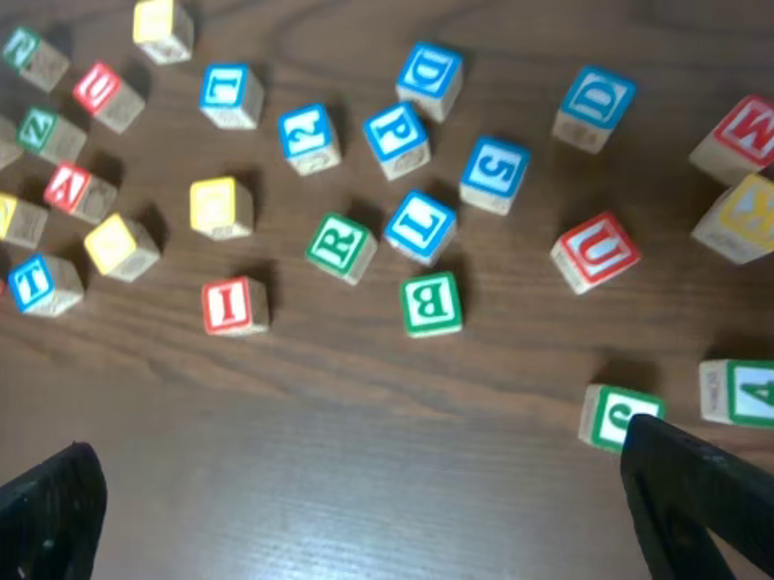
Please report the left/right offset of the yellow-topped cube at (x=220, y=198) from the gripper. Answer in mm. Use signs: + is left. 80
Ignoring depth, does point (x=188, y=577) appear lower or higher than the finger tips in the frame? lower
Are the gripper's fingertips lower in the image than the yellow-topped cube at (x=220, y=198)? yes
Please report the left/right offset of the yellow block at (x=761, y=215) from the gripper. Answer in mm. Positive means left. -203
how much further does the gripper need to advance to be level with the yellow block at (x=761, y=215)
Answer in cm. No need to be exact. 18
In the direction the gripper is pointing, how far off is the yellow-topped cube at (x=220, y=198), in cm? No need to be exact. 25
